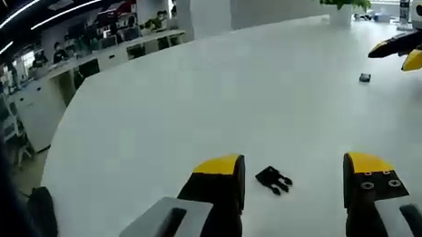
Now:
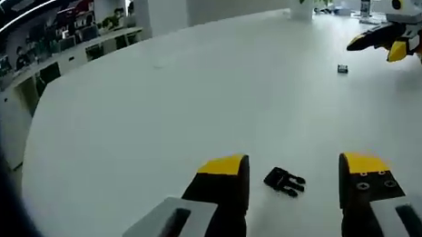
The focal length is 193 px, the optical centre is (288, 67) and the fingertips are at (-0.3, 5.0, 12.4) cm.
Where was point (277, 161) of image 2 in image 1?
[278, 162]
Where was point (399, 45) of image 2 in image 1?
[417, 54]
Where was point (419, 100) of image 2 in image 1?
out of view
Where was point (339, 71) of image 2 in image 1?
[362, 79]
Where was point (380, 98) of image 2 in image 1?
[400, 108]
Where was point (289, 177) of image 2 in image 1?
[279, 177]
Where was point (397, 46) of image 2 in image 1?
[414, 55]
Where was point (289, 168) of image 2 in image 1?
[286, 169]
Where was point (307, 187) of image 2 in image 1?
[294, 188]
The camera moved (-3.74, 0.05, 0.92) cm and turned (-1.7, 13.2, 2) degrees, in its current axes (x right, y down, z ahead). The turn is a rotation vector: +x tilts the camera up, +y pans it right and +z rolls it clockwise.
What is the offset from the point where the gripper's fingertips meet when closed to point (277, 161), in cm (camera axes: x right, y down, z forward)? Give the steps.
Match in image 1: (278, 162)
Lens distortion: large, but it mostly cancels out here
Without the rotation = (278, 162) rotated by (1.7, -13.2, -2) degrees = (236, 159)
Shift in x = 236 − 277 = -41 px
Pixels from centre = 236 − 288 = -52 px
Depth = (focal length × move right − pixels from centre × move ahead) / shift = (193 × (-3.74) − (-52) × 0.92) / (-41) = (-721.82 − (-47.84)) / (-41) = -673.98 / (-41) = 16.4 cm
Right of the camera ≈ -1.0 cm
Down from the camera ≈ 8.7 cm
From the fingertips = (right, down, depth) − fingertips = (-1.0, 8.7, 16.4) − (-0.3, 5.0, 12.4) = (-0.7, 3.7, 4.0) cm
Would the fingertips close on that exact spot? no
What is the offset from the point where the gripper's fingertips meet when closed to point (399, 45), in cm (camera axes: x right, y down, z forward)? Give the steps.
Match in image 1: (417, 54)
Lens distortion: too large to triangulate
Estimated depth ≈ 27.2 cm
Right of the camera ≈ 18.0 cm
Down from the camera ≈ -3.5 cm
From the fingertips = (right, down, depth) − fingertips = (18.0, -3.5, 27.2) − (-0.3, 5.0, 12.4) = (18.3, -8.5, 14.8) cm
Would the fingertips close on that exact spot? no
